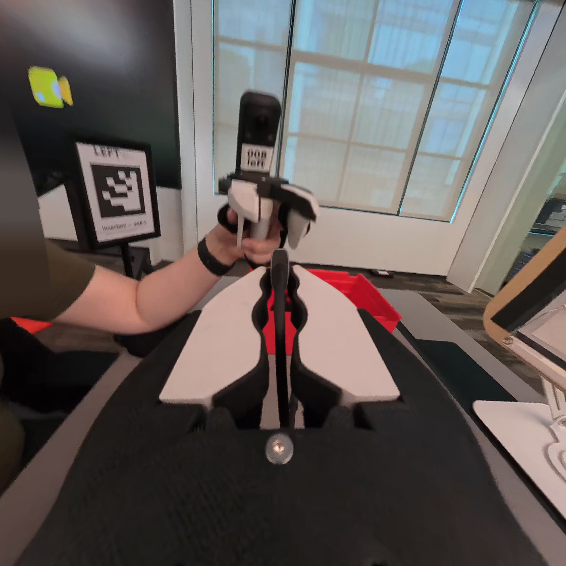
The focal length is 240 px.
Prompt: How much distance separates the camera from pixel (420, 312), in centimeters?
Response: It's 67.7 cm away.

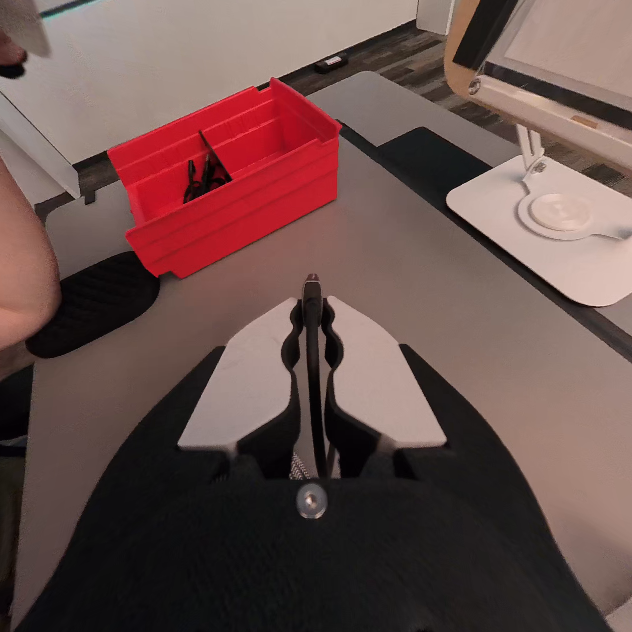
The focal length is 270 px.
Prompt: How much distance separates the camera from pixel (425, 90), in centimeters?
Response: It's 195.9 cm away.

